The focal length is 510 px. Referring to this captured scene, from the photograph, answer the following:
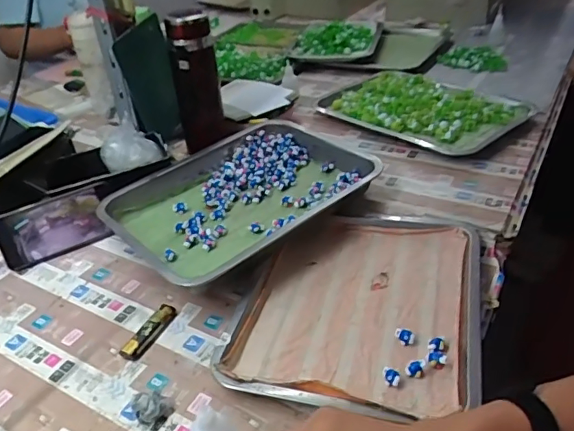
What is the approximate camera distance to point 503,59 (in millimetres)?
1062

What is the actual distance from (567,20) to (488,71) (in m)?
0.445

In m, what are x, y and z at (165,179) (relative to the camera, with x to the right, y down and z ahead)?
(-0.181, -0.053, 0.760)

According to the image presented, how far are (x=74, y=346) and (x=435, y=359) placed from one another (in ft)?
1.297

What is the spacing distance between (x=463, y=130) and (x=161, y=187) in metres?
0.481

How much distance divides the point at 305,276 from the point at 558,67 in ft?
2.481

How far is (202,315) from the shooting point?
0.602 meters

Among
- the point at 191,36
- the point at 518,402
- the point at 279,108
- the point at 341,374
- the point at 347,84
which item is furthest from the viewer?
the point at 347,84

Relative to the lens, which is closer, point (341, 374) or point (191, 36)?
point (341, 374)

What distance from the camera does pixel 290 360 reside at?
21.33 inches

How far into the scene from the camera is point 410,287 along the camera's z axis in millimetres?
602

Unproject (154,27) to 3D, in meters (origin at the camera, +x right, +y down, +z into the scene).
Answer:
(-0.197, -0.279, 0.764)

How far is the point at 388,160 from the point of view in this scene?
2.584 feet

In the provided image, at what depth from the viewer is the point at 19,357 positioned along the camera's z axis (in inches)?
22.49

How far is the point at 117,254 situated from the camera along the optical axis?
2.320 feet

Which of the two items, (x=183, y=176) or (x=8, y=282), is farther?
(x=183, y=176)

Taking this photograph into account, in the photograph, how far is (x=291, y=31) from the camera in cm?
118.6

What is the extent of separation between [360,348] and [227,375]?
0.142 metres

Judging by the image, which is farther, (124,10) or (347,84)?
(347,84)

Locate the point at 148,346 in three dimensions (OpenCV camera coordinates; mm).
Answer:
(-153, 145, 567)

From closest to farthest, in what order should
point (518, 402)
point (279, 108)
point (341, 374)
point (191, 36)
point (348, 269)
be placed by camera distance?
point (518, 402) < point (341, 374) < point (348, 269) < point (191, 36) < point (279, 108)

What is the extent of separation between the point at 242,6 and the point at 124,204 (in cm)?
76.3

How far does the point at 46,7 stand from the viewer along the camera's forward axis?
1247mm
